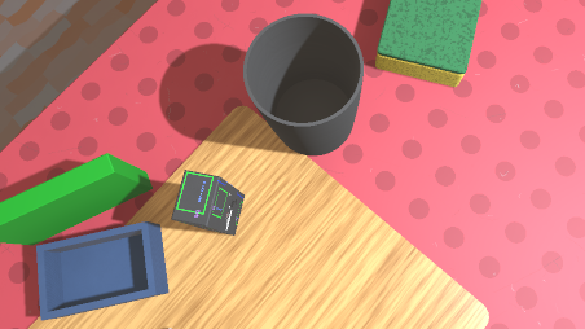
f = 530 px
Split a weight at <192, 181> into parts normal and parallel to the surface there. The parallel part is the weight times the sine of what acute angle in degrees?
0°

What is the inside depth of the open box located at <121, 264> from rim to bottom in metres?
0.023 m

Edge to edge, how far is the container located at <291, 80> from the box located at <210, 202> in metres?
0.046 m

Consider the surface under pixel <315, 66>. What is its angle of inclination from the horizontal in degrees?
87°

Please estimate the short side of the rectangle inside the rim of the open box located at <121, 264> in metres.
0.042 m

